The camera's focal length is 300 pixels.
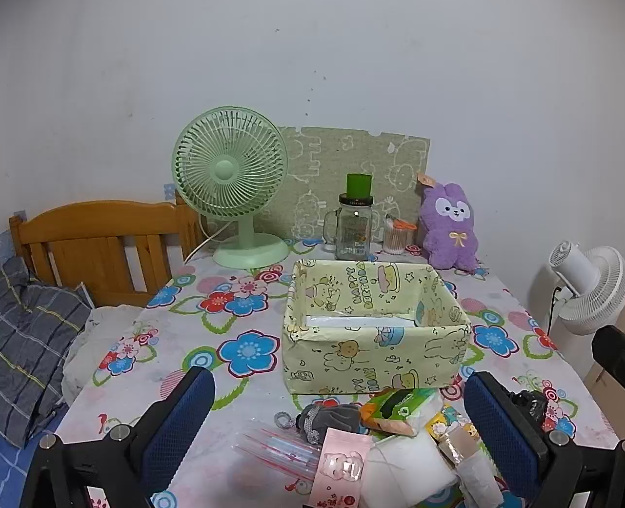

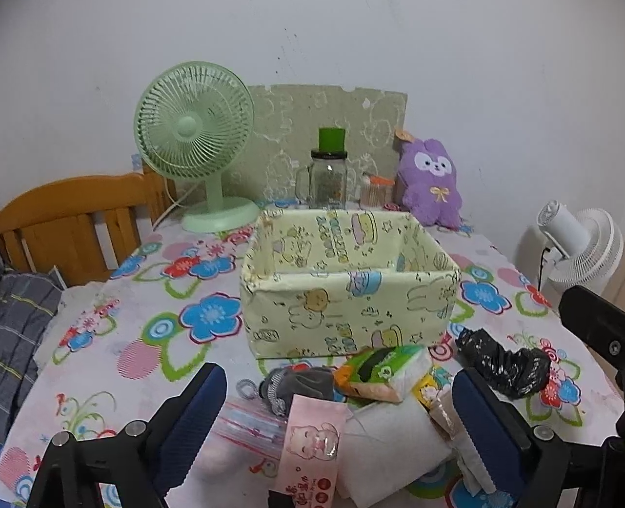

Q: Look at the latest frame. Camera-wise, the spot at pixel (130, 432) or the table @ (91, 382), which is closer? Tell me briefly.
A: Closer: the spot at pixel (130, 432)
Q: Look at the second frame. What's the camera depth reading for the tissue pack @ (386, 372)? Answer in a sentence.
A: I'd say 205 millimeters.
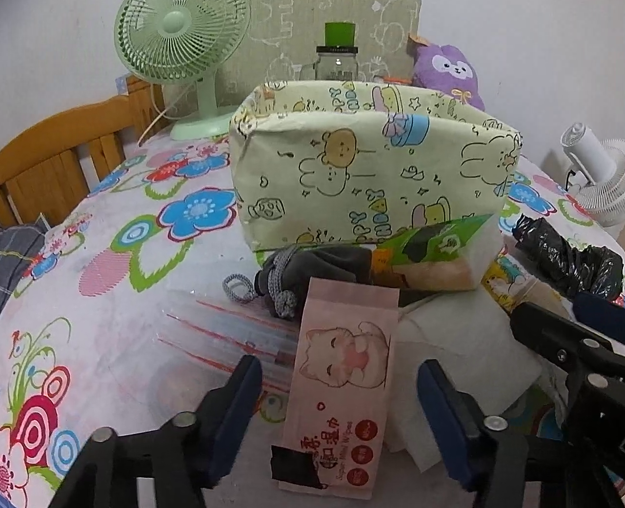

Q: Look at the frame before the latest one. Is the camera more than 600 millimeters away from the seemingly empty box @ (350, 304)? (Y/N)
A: N
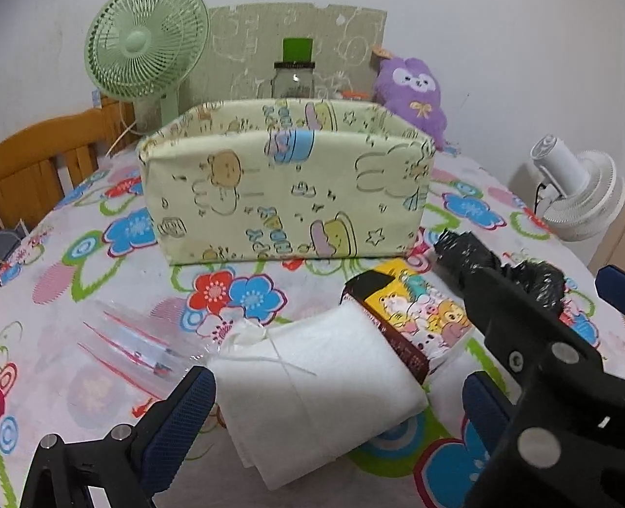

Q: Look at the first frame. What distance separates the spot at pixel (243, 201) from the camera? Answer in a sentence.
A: It's roughly 532 millimeters from the lens.
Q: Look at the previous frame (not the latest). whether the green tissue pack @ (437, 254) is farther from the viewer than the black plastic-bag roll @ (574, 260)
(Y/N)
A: N
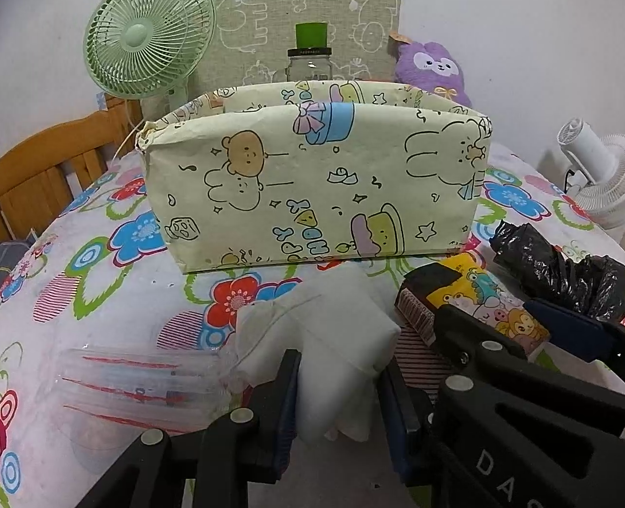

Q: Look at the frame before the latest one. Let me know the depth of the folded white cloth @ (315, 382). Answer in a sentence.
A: Its depth is about 121 millimeters.
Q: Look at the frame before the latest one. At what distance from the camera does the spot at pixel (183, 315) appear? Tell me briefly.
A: Maybe 183 millimeters.
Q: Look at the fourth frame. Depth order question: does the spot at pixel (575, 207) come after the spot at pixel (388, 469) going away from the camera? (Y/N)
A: Y
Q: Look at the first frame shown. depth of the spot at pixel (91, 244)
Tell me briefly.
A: 782 millimeters or so.
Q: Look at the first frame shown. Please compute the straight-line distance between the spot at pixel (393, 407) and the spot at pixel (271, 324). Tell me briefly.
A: Close to 241 millimeters.
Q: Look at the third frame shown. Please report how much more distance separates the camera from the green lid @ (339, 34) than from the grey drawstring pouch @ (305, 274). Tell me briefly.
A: About 270 millimeters.
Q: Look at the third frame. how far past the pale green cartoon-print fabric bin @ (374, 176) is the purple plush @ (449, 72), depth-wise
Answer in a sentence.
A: The purple plush @ (449, 72) is 280 millimeters farther back.
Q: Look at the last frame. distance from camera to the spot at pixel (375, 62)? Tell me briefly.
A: 525 millimeters from the camera.
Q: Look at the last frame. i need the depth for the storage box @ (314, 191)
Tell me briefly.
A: Estimated at 155 millimeters.
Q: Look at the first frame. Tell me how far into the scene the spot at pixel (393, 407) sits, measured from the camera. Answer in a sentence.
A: I'd say 245 millimeters.
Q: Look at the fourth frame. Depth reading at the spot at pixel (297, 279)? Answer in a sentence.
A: The spot at pixel (297, 279) sits about 212 millimeters away.
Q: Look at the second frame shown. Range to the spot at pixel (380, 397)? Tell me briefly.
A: Estimated at 203 millimeters.
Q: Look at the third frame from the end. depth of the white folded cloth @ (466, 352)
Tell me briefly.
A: Close to 117 millimeters.
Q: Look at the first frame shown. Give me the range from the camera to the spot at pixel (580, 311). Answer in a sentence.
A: I'd say 570 millimeters.
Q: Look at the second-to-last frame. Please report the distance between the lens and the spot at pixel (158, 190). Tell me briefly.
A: 173 millimeters.
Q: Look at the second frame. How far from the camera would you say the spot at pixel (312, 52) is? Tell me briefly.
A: Depth: 572 millimeters.
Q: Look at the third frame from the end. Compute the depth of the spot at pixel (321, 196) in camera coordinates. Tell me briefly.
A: Close to 188 millimeters.
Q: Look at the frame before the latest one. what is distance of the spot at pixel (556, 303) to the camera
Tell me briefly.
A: Maybe 153 millimeters.
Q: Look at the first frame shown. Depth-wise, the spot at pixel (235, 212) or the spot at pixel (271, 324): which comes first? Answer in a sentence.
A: Pretty sure it's the spot at pixel (271, 324).
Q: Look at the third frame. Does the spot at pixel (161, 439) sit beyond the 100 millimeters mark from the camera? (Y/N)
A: N
